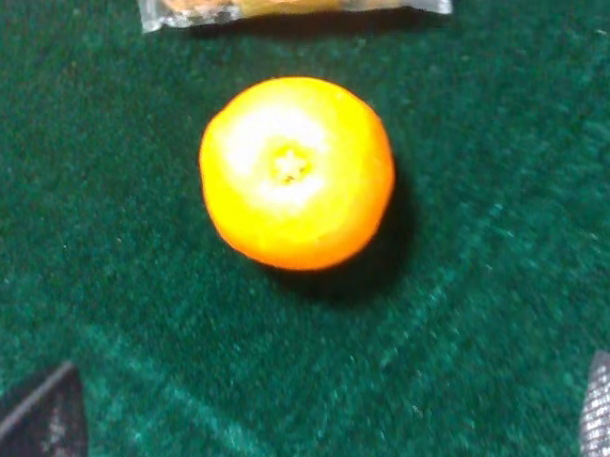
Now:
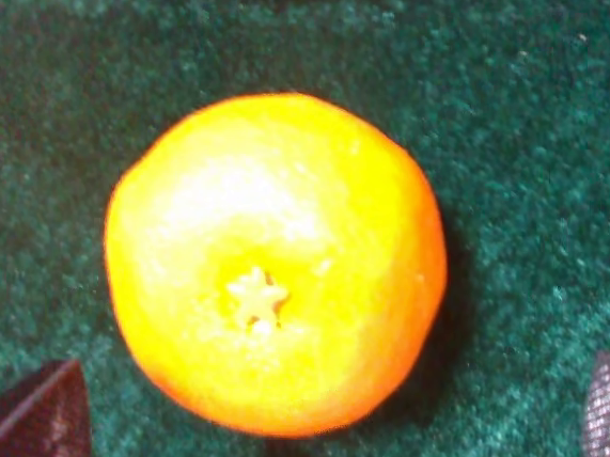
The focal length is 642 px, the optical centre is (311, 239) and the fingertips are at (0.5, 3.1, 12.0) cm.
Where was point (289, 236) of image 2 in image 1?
[308, 133]
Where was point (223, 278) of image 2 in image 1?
[273, 157]
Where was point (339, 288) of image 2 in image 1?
[335, 159]
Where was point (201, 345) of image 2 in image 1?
[260, 195]
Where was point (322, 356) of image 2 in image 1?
[326, 195]
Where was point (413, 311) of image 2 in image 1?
[375, 180]
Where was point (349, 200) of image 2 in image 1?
[339, 116]
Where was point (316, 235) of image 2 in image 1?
[323, 132]
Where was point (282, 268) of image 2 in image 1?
[305, 150]
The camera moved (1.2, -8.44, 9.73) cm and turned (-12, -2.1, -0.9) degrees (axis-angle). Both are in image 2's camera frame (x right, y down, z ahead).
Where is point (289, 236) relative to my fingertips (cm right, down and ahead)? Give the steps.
Same point in image 1: (308, 133)
Lens distortion: small
Corrected for the turn = (308, 133) rotated by (12, 2.1, 0.9) degrees = (335, -12)
Disparity in y = -12 - 236 = -248 px
Pixels from centre = -12 - 239 = -251 px
Depth = (focal length * move down - pixels from centre * move ahead) / disparity = (642 * (-8.44) - (-251) * 9.73) / (-248) = (-5418.48 - (-2442.23)) / (-248) = -2976.25 / (-248) = 12.0 cm
Right of the camera = (x - centre x) * depth / focal length = (289 - 311) * 12.0 / 642 = -0.4 cm
Down from the camera = (y - centre y) * depth / focal length = (236 - 239) * 12.0 / 642 = -0.1 cm
Offset = (right, down, depth) - fingertips = (-0.4, -0.1, 12.0) - (0.5, 3.1, 12.0) = (-0.9, -3.2, 0.0) cm
Would the fingertips close on that exact spot? no
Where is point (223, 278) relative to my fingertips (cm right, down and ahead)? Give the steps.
Same point in image 1: (273, 157)
Lens distortion: small
Corrected for the turn = (273, 157) rotated by (12, 2.1, 0.9) degrees = (298, 14)
Disparity in y = 14 - 278 = -264 px
Pixels from centre = 14 - 239 = -225 px
Depth = (focal length * move down - pixels from centre * move ahead) / disparity = (642 * (-8.44) - (-225) * 9.73) / (-264) = (-5418.48 - (-2189.25)) / (-264) = -3229.23 / (-264) = 12.2 cm
Right of the camera = (x - centre x) * depth / focal length = (223 - 311) * 12.2 / 642 = -1.7 cm
Down from the camera = (y - centre y) * depth / focal length = (278 - 239) * 12.2 / 642 = 0.7 cm
Offset = (right, down, depth) - fingertips = (-1.7, 0.7, 12.2) - (0.5, 3.1, 12.0) = (-2.2, -2.4, 0.2) cm
Would the fingertips close on that exact spot? no
